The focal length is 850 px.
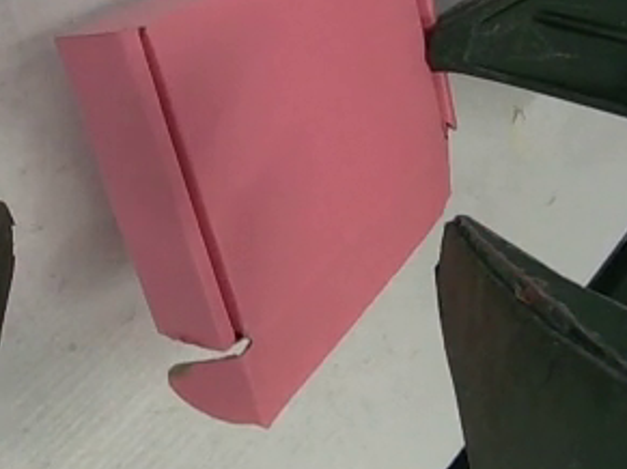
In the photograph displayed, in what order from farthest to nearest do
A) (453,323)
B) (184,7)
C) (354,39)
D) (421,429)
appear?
(421,429), (354,39), (184,7), (453,323)

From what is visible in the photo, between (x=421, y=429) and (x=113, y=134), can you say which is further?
(x=421, y=429)

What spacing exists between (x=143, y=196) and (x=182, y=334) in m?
0.036

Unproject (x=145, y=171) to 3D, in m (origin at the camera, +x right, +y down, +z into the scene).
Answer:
(-0.037, -0.014, 0.182)

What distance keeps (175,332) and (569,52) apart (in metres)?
0.152

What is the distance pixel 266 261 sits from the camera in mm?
204

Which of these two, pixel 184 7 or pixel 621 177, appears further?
pixel 621 177

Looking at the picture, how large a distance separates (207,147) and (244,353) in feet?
0.164

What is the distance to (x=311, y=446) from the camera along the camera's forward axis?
32.6cm

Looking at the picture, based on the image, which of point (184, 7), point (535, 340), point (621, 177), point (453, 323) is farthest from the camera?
point (621, 177)

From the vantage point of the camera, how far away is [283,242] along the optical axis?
0.209 metres

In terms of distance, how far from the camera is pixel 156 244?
0.640 feet

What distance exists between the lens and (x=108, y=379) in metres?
0.263

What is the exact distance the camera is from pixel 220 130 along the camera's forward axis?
0.613 ft

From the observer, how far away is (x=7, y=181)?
22.9cm

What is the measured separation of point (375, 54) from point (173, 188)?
0.089 metres

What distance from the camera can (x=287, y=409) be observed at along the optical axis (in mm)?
315

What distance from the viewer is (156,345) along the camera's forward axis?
0.272 meters

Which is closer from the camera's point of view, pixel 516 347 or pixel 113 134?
pixel 516 347

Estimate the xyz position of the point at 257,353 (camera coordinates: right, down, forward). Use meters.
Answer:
(-0.014, 0.028, 0.205)

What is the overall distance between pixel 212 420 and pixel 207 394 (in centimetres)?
8.2

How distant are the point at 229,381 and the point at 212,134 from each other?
0.201 feet

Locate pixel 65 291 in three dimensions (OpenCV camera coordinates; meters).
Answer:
(-0.073, 0.017, 0.248)
